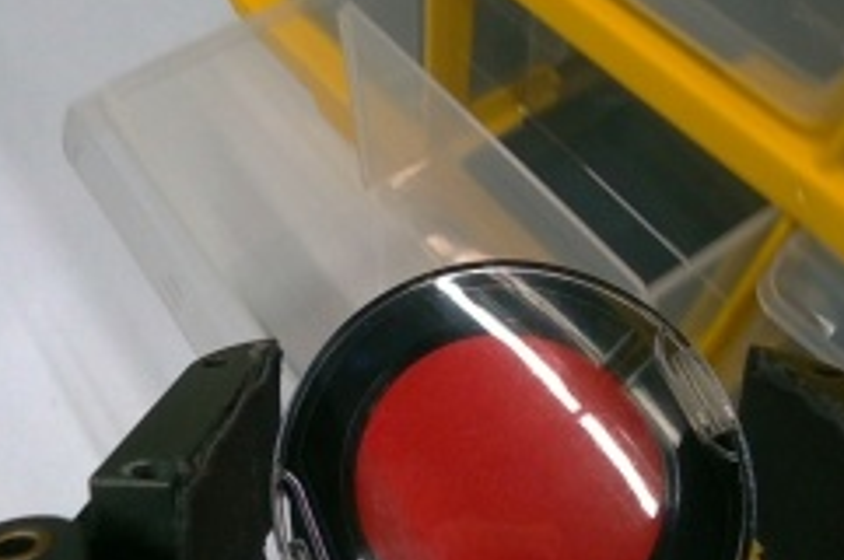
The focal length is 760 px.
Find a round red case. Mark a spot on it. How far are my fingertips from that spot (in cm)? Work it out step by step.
Where the fingertips would meet: pixel (493, 380), depth ≈ 11.2 cm
Round red case: pixel (513, 495), depth ≈ 8.1 cm
Forward = object depth - fingertip depth = 8.1 - 11.2 = -3.1 cm
Right of the fingertips ≈ 0.0 cm
Down from the fingertips ≈ 1.0 cm
Distance = √(forward² + right² + down²) = √((-3.1)² + 0.0² + 1.0²) = 3.3 cm
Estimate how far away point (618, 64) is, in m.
0.170
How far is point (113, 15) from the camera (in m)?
0.337
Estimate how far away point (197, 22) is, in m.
0.336
